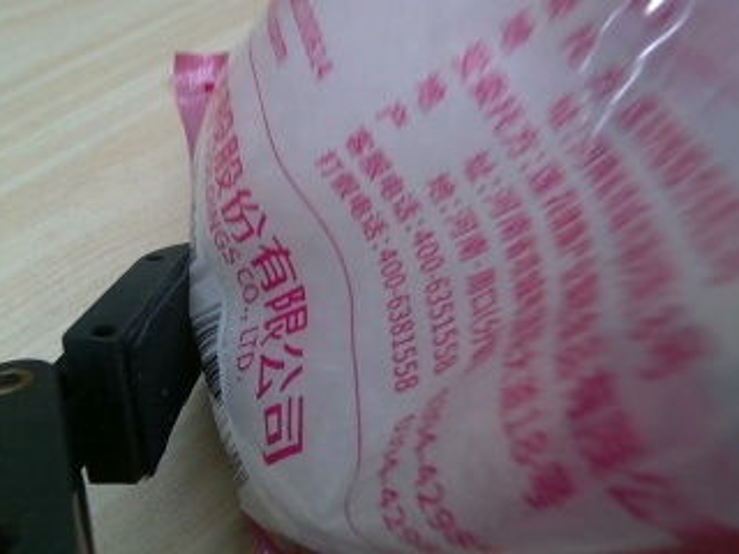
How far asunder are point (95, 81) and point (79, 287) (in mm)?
68

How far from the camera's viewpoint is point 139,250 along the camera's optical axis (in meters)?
0.118

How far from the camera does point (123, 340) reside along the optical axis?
67mm

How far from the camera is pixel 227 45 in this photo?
0.157 m

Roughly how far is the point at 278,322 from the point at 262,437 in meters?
0.017

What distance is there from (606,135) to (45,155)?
0.443 feet

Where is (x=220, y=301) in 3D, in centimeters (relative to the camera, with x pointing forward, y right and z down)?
(8.0, -2.4, 0.4)

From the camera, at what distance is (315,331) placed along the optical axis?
7.0 centimetres

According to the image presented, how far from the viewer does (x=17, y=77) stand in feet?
0.451

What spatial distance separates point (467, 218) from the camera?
5.8 cm

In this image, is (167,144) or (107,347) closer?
(107,347)

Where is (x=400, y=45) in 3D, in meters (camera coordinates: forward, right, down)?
(0.061, 0.004, -0.028)

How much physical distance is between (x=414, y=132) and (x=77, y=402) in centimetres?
5.9

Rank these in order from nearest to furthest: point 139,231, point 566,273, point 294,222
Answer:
point 566,273, point 294,222, point 139,231

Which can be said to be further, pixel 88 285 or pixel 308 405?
pixel 88 285

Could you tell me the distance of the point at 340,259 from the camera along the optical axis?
6.8cm

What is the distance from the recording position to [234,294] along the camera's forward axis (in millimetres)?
78

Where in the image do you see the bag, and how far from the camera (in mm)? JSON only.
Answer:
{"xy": [536, 287], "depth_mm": 51}
